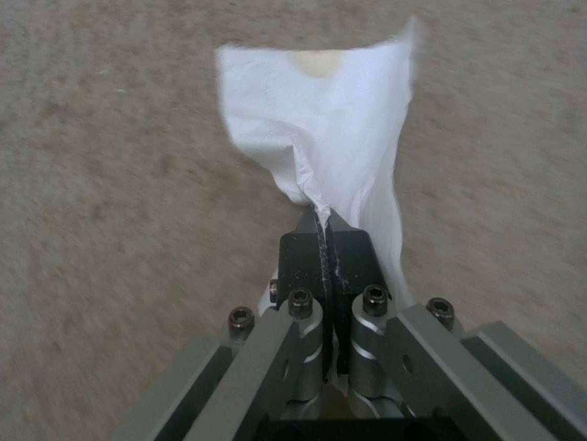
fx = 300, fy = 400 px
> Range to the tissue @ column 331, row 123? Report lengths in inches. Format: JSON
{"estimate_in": 6.5}
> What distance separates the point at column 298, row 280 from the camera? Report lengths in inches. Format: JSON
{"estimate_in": 4.1}
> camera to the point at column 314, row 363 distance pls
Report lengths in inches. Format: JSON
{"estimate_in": 3.6}
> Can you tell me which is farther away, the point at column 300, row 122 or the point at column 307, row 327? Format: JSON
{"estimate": "point at column 300, row 122"}
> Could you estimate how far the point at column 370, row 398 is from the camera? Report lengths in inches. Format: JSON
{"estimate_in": 3.9}
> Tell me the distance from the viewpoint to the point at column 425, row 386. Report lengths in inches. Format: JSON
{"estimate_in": 2.8}
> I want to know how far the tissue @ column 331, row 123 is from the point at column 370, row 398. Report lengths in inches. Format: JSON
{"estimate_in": 4.3}
